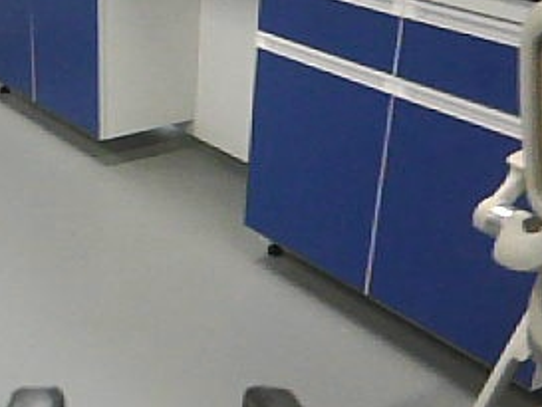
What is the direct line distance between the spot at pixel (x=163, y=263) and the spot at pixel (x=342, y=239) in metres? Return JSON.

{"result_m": 0.46}

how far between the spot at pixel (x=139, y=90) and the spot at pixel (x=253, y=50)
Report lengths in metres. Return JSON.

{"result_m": 0.36}

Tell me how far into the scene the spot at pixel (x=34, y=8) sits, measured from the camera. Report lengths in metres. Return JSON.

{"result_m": 2.86}

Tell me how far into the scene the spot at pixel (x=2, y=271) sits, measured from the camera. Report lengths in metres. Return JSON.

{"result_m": 2.18}

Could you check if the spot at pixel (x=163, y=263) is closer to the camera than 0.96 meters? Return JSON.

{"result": false}

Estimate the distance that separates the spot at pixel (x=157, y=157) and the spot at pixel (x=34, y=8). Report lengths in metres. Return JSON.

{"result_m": 0.58}

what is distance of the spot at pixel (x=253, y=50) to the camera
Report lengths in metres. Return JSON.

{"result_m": 2.65}

